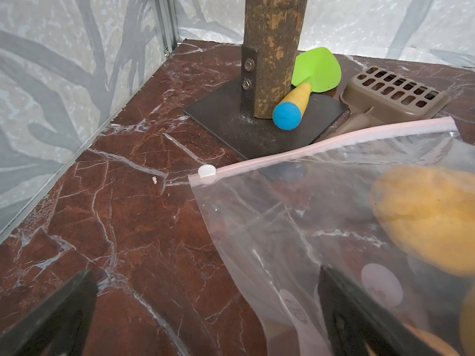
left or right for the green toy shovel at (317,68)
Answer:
right
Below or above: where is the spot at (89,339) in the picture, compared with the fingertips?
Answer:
Below.
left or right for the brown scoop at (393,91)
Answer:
right
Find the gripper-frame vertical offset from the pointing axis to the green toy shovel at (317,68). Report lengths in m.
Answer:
0.044 up
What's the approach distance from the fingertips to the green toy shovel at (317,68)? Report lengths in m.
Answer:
0.268
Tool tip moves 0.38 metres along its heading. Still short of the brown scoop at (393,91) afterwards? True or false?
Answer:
False.
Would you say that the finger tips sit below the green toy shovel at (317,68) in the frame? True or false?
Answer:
True.
